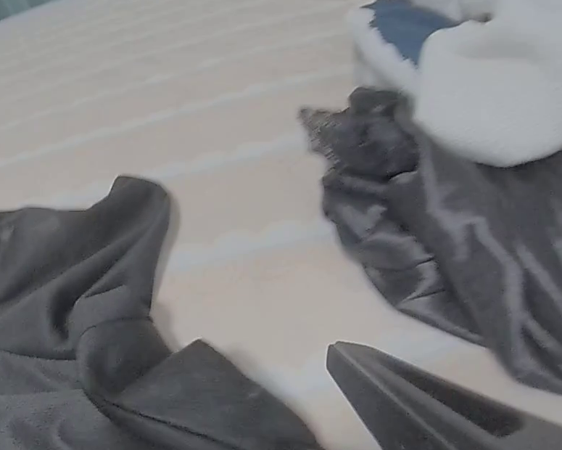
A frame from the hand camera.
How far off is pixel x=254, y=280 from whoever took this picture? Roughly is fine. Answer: ~0.19 metres
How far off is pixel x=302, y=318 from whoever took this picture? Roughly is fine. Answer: ~0.18 metres
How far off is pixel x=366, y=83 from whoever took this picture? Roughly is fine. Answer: ~0.26 metres
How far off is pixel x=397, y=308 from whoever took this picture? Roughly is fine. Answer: ~0.18 metres
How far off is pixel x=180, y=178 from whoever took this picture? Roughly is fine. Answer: ~0.25 metres
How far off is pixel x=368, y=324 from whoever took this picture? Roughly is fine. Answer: ~0.18 metres
